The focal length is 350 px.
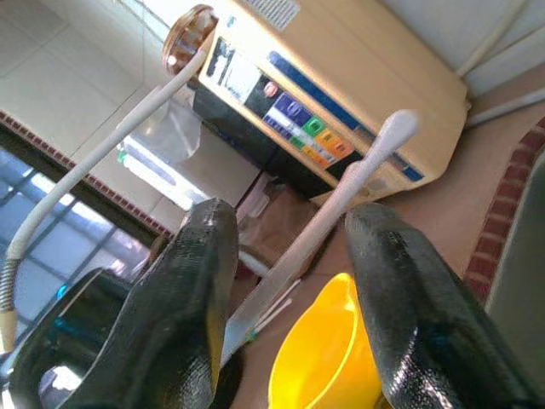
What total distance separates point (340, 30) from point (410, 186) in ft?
0.59

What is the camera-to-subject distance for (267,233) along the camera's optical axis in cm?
50.1

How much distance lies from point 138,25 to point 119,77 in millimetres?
257

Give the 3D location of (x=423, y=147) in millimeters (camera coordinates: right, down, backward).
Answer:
(156, -53, -343)

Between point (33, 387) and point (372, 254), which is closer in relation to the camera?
point (372, 254)

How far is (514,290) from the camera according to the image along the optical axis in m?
0.26

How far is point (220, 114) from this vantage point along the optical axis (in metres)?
0.48

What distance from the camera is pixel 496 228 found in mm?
279

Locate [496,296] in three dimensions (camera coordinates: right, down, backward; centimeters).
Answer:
(17.3, 7.4, -25.6)

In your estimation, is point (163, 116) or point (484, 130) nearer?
point (484, 130)

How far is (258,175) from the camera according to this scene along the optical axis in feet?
1.80

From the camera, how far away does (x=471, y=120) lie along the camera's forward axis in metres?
0.39

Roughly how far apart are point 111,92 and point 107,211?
373mm

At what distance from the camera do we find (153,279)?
0.06 meters

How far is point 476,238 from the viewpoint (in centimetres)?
28.7

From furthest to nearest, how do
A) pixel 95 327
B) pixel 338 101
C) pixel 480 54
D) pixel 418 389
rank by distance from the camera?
pixel 95 327
pixel 480 54
pixel 338 101
pixel 418 389

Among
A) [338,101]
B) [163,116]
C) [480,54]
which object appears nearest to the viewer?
[338,101]

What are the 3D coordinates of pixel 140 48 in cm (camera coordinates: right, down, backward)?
(-32.5, -37.6, -84.0)

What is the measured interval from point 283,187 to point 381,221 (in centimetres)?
44.4

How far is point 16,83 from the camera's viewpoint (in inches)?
37.20

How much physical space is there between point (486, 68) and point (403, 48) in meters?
0.11

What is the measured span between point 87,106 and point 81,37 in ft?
0.68

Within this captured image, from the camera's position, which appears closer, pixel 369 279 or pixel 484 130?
pixel 369 279
